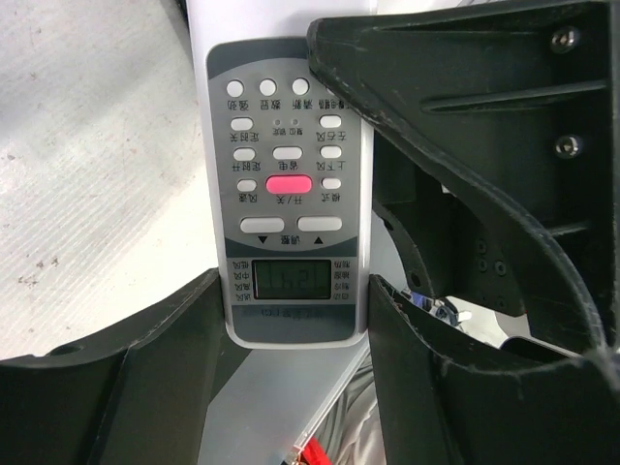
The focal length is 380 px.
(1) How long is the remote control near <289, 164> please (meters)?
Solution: 0.102 m.
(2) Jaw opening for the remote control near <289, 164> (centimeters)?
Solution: 4.8 cm.
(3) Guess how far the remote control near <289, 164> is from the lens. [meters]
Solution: 0.118 m.
